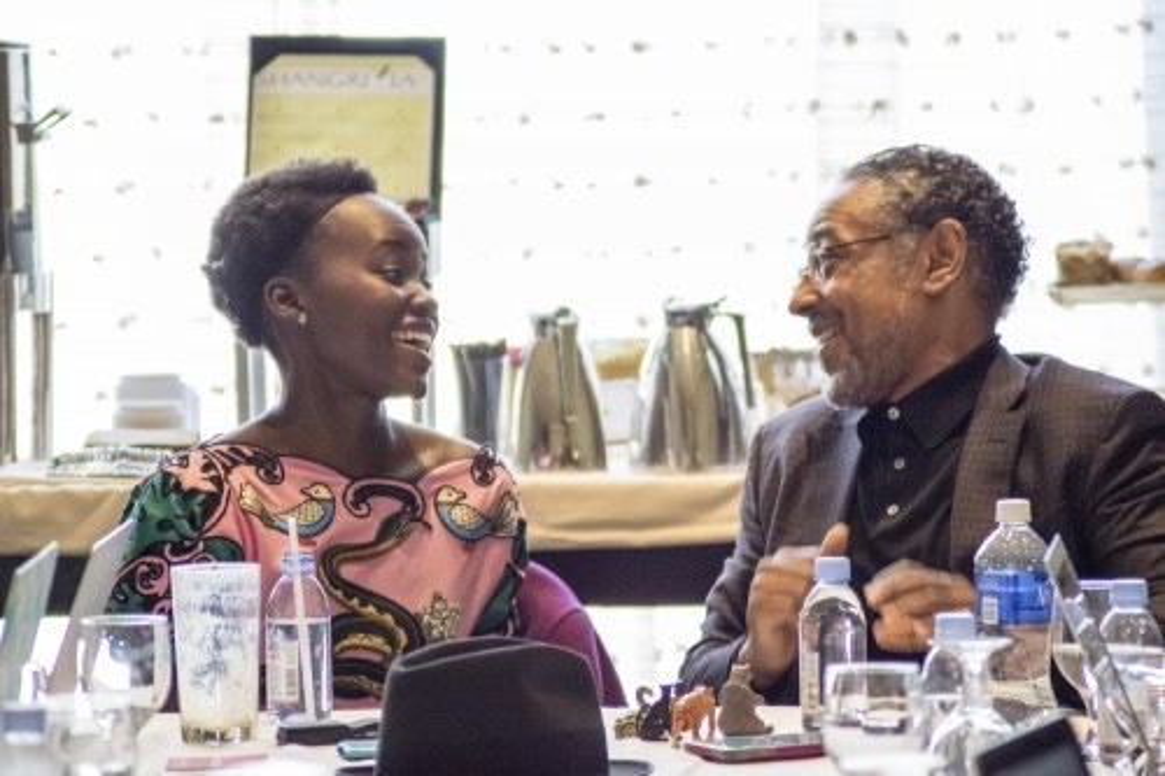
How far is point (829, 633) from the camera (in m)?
3.89
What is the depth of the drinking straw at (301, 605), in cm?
369.3
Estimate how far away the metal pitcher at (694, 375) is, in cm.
588.4
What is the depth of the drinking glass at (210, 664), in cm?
354.3
